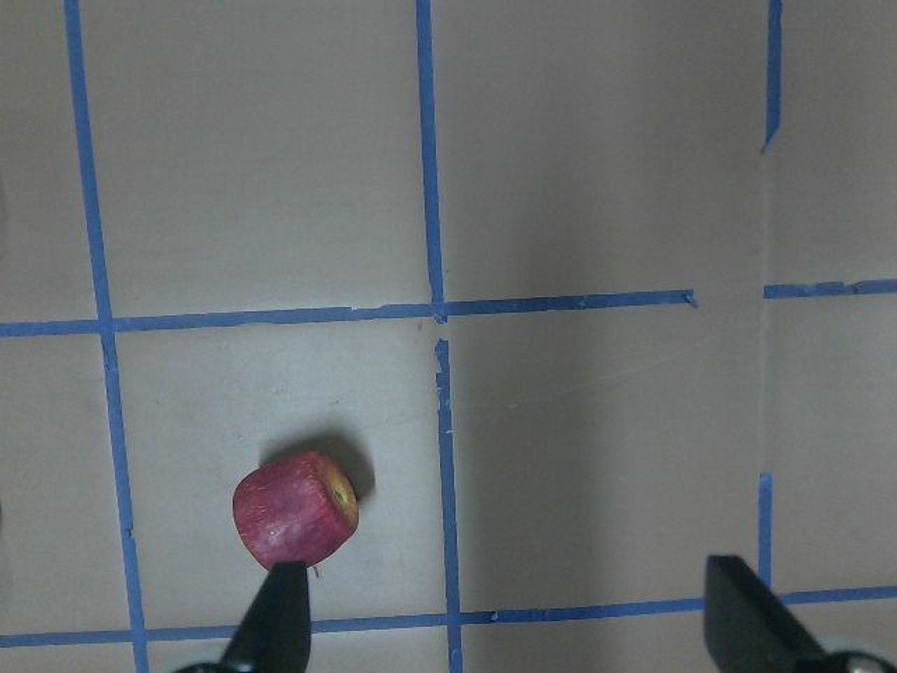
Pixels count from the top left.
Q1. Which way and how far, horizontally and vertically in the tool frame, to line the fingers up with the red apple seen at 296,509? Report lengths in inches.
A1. 4.6 inches left, then 3.4 inches down

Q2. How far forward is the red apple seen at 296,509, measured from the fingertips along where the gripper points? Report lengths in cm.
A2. 26.9 centimeters

